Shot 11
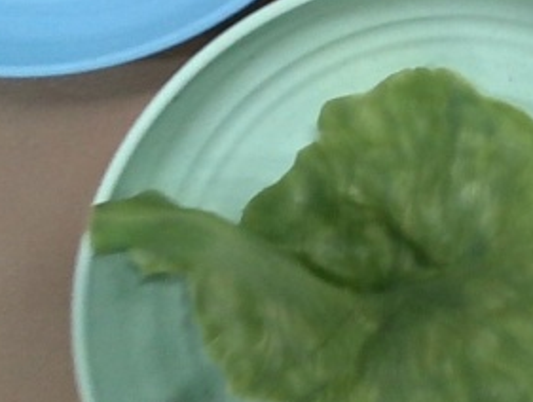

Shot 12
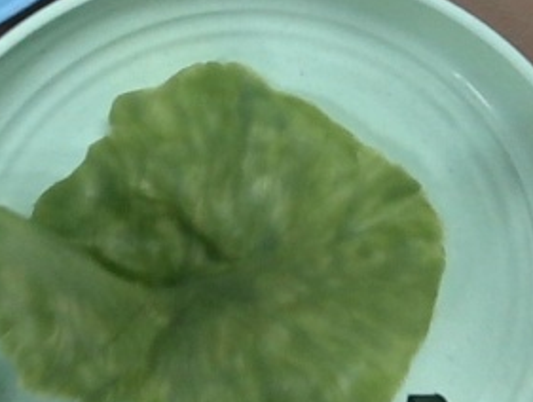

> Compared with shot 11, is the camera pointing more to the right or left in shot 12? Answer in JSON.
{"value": "right"}
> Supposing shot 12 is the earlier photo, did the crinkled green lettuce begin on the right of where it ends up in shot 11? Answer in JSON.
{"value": "no"}
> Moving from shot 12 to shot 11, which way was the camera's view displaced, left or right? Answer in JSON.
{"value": "left"}
